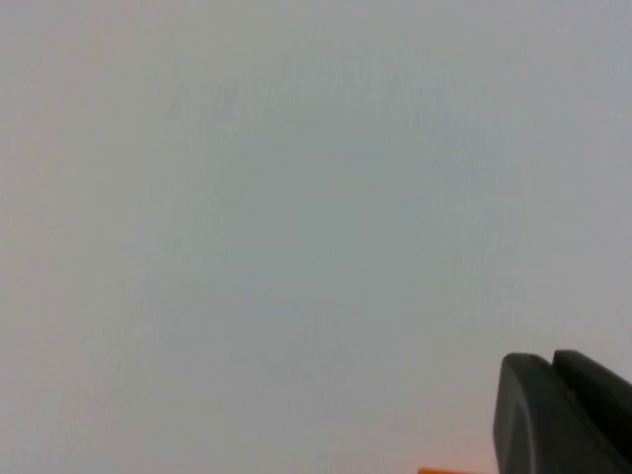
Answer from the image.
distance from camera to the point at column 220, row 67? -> 0.57 metres.
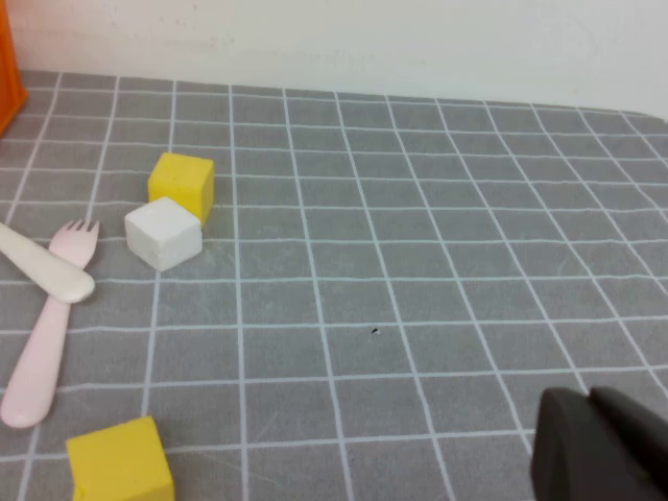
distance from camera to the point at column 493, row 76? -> 0.60 metres.
